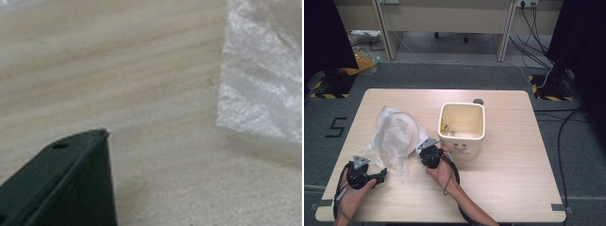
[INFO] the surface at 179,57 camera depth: 139 millimetres
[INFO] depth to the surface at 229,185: 116 millimetres
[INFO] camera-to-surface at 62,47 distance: 148 millimetres
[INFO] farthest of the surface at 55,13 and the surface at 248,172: The surface at 55,13
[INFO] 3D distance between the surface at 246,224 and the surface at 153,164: 29 millimetres
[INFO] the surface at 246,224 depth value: 110 millimetres
